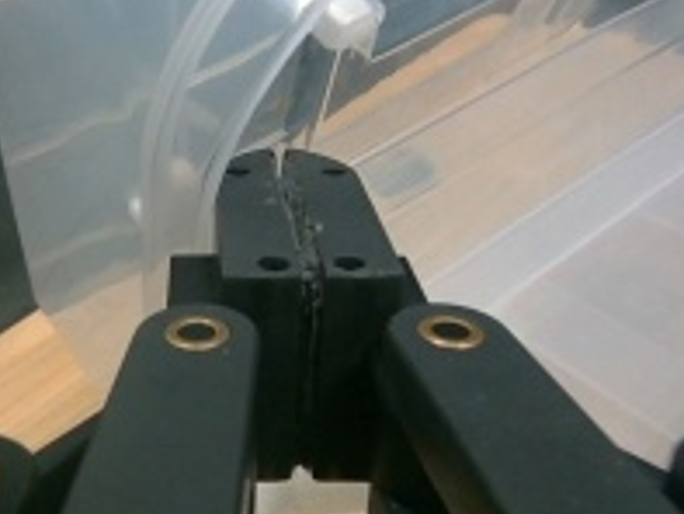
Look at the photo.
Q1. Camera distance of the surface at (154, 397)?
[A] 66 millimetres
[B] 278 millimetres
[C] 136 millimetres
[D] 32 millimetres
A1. A

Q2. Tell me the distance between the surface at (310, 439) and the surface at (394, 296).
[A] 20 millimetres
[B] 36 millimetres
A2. A

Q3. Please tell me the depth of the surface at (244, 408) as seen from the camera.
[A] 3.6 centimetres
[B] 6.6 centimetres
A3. B

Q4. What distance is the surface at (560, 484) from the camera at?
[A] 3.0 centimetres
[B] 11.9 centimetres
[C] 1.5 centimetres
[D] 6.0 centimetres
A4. D

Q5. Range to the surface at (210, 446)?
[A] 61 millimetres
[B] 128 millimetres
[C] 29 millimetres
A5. A

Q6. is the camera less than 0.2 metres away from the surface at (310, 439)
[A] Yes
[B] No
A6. A

